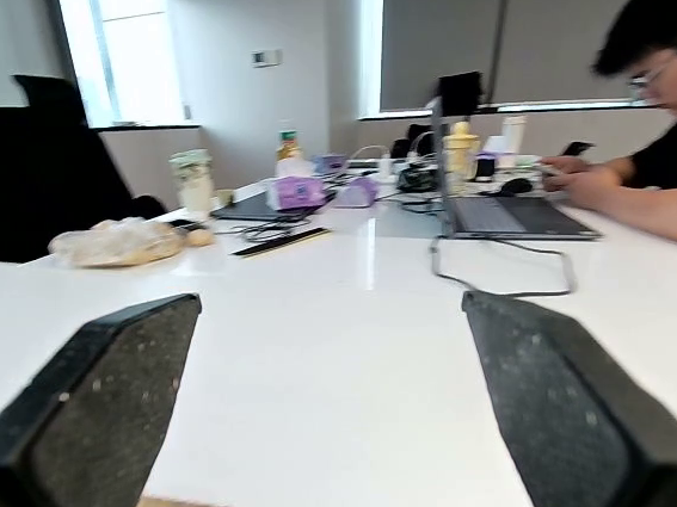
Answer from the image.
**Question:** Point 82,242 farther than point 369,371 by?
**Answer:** 298 millimetres

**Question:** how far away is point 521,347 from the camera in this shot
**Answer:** 73 millimetres

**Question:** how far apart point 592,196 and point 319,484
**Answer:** 819 millimetres

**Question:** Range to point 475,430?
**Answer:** 245 millimetres

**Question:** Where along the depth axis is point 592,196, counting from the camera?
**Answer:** 765 millimetres

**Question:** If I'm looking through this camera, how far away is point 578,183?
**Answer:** 814 millimetres

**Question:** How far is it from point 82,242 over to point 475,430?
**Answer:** 651 millimetres

